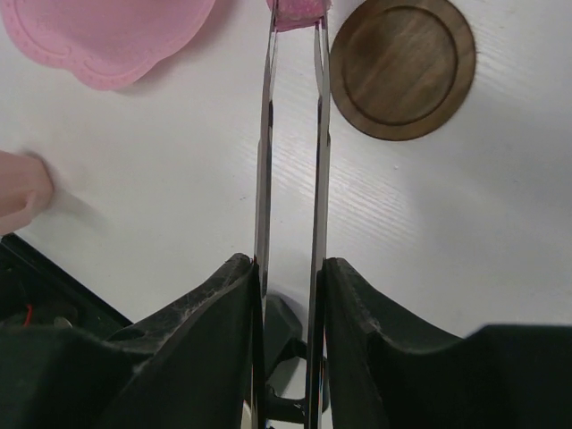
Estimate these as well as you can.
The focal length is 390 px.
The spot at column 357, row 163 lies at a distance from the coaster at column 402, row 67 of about 0.07 m.
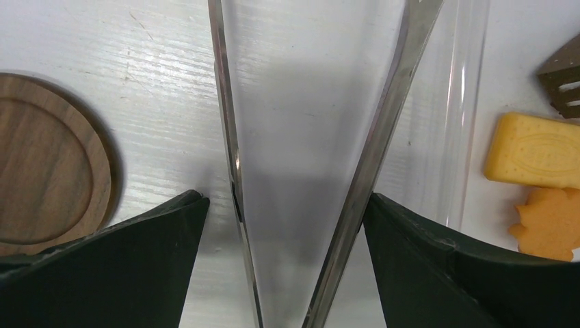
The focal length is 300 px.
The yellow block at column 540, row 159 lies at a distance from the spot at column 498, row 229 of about 0.05 m.
